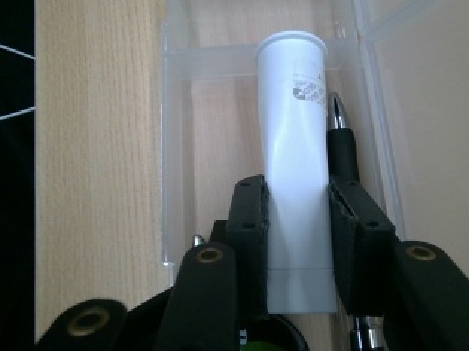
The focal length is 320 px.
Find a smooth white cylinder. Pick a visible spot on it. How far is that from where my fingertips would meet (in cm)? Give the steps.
Where the fingertips would meet: pixel (292, 203), depth ≈ 11.2 cm
Smooth white cylinder: pixel (291, 52), depth ≈ 8.8 cm
Ahead = object depth - fingertip depth = 8.8 - 11.2 = -2.4 cm
Right of the fingertips ≈ -0.2 cm
Down from the fingertips ≈ -4.3 cm
Straight-line distance = √(ahead² + right² + down²) = √((-2.4)² + (-0.2)² + (-4.3)²) = 4.9 cm
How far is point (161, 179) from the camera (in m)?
0.124
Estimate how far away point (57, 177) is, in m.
0.124
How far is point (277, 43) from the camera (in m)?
0.089
